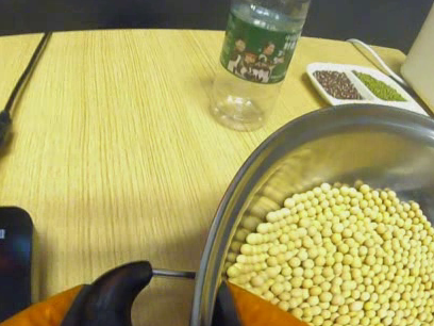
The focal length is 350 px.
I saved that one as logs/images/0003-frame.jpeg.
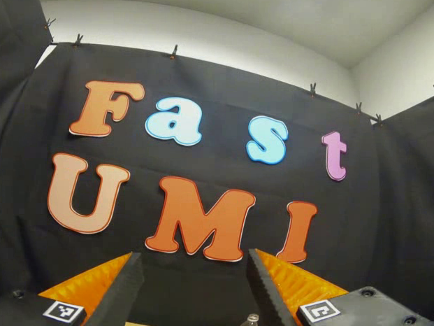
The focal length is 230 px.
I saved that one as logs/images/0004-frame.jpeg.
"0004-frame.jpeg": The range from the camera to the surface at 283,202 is 0.666 meters.
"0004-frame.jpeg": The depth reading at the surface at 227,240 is 0.596 meters.
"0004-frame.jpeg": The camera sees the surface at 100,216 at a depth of 0.528 meters.
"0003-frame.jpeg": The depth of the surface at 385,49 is 0.623 meters.
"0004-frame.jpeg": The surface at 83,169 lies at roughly 0.551 meters from the camera.
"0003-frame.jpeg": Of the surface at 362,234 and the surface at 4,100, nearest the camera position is the surface at 362,234.
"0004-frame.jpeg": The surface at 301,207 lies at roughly 0.663 meters from the camera.
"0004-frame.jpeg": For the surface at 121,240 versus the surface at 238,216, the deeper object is the surface at 238,216.
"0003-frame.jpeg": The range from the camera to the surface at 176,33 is 0.464 meters.
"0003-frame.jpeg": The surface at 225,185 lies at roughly 0.265 meters from the camera.
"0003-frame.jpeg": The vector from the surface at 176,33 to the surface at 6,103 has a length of 0.285 meters.
